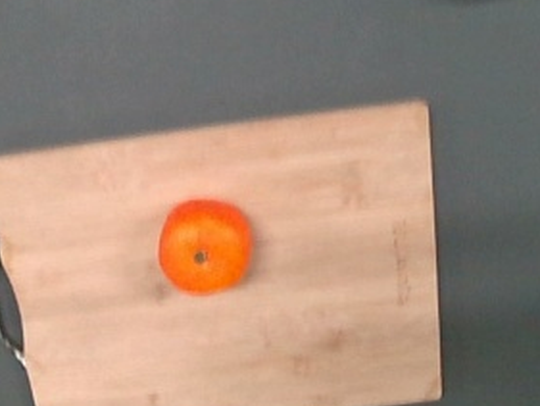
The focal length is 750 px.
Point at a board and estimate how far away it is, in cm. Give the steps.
Location: (325, 343)
Endpoints: (16, 301), (434, 249)
Size in the image = √((434 - 16)² + (301 - 249)²) = 421 px
Physical size ≈ 32.5 cm
Depth = focal length · physical size / size in the image = 750 · 32.5 / 421 = 57.9 cm
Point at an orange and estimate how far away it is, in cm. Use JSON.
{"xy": [206, 247], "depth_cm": 51.0}
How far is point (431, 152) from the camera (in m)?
0.546
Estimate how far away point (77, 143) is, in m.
0.561
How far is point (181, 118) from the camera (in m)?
0.554
